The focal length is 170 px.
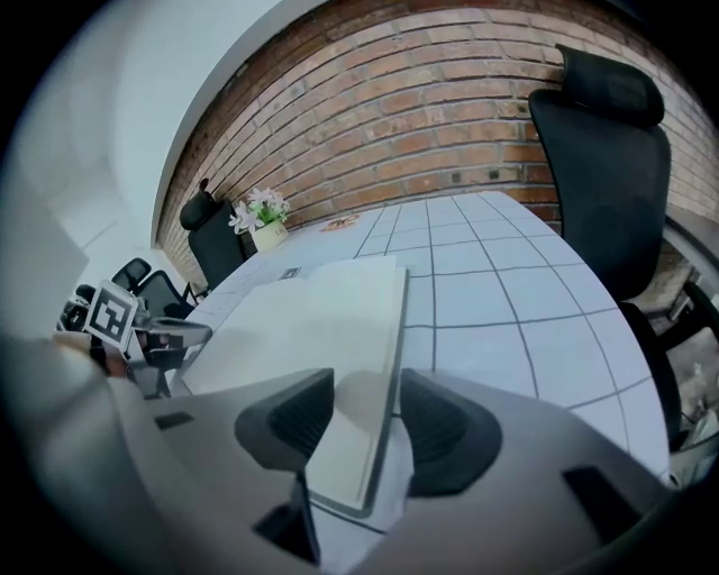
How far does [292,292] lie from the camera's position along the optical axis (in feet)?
0.785

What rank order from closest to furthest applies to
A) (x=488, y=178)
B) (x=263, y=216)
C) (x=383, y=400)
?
(x=383, y=400)
(x=488, y=178)
(x=263, y=216)

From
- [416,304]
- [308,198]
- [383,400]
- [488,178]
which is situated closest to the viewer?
[383,400]

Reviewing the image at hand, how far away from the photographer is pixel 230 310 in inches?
10.98

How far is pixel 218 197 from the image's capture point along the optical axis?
680 millimetres

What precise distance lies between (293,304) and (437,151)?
0.516m

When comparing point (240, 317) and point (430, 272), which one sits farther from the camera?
point (240, 317)

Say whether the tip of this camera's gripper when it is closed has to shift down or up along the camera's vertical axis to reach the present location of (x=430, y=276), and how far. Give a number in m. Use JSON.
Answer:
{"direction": "up", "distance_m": 0.062}

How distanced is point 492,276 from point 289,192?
701mm

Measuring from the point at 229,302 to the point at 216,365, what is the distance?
0.192 meters

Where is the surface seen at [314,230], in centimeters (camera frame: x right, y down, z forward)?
(-16.5, -17.6, 52.2)

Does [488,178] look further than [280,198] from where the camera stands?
No

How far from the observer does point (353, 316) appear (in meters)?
0.170

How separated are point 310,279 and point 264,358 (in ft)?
0.449

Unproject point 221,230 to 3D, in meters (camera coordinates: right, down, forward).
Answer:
(-0.648, -0.246, 0.614)

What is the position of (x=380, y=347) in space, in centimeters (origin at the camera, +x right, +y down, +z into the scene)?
(1.3, 5.1, 13.2)

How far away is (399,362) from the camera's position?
0.381 feet

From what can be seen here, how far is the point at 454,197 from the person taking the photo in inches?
14.85

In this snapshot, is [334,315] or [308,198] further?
[308,198]

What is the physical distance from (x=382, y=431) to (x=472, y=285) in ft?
0.469

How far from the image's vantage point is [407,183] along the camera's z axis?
45.7 cm

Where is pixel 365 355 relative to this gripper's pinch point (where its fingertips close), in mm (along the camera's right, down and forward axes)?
(8, 4, 24)

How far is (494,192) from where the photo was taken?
34.0cm

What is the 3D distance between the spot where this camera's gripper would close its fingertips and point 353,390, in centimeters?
2.3

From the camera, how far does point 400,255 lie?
232mm

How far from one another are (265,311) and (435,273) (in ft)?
0.765

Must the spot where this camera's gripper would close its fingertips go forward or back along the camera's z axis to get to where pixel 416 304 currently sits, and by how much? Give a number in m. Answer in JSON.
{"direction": "forward", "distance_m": 0.048}
